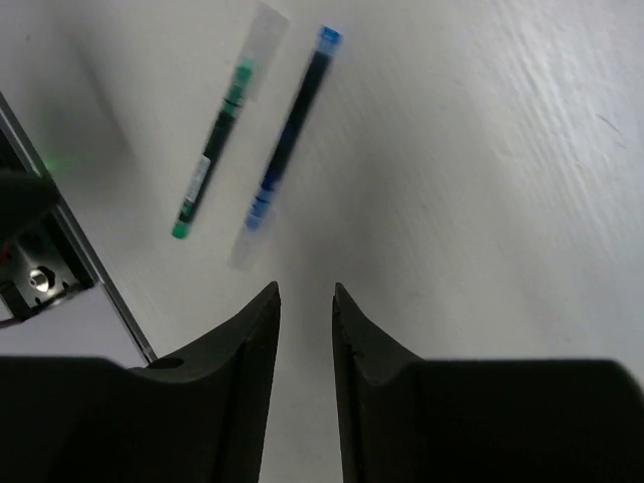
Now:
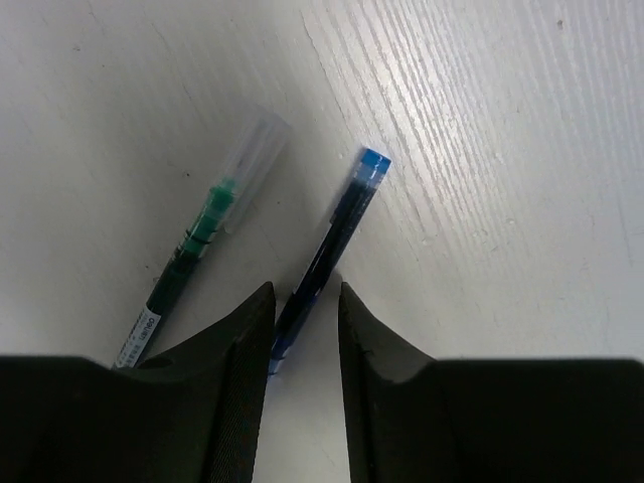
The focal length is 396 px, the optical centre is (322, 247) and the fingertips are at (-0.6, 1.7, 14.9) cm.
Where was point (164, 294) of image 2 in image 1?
[212, 145]
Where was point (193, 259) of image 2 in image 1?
[229, 117]
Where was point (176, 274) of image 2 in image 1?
[219, 129]
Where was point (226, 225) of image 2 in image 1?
[249, 94]
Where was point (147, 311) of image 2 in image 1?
[202, 156]
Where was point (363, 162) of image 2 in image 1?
[322, 37]
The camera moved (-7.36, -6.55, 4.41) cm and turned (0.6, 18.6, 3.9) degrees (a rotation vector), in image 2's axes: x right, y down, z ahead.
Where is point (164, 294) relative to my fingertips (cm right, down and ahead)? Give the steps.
In image 1: (212, 145)
Lens distortion: small
With the camera's turn undone = (212, 145) rotated by (-0.6, -18.6, -3.9) degrees = (46, 147)
Shift in y = 147 − 294 = -147 px
Pixels from centre = 147 − 247 = -100 px
Depth = (focal length × move down − pixels from centre × move ahead) / shift = (396 × (-6.55) − (-100) × 4.41) / (-147) = (-2593.8 − (-441)) / (-147) = -2152.8 / (-147) = 14.6 cm
Right of the camera = (x − centre x) × depth / focal length = (164 − 322) × 14.6 / 396 = -5.8 cm
Down from the camera = (y − centre y) × depth / focal length = (294 − 247) × 14.6 / 396 = 1.7 cm
Offset = (right, down, depth) − fingertips = (-5.8, 1.7, 14.6) − (-0.6, 1.7, 14.9) = (-5.2, 0.0, -0.3) cm
Between the fingers? no
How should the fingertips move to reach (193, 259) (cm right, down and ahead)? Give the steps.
In image 1: (229, 117)
Lens distortion: small
With the camera's turn undone = (229, 117) rotated by (-0.6, -18.6, -3.9) degrees = (67, 115)
Shift in y = 115 − 259 = -144 px
Pixels from centre = 115 − 247 = -132 px
Depth = (focal length × move down − pixels from centre × move ahead) / shift = (396 × (-6.55) − (-132) × 4.41) / (-144) = (-2593.8 − (-582.12)) / (-144) = -2011.68 / (-144) = 14.0 cm
Right of the camera = (x − centre x) × depth / focal length = (193 − 322) × 14.0 / 396 = -4.6 cm
Down from the camera = (y − centre y) × depth / focal length = (259 − 247) × 14.0 / 396 = 0.4 cm
Offset = (right, down, depth) − fingertips = (-4.6, 0.4, 14.0) − (-0.6, 1.7, 14.9) = (-4.0, -1.3, -0.9) cm
Between the fingers? maybe
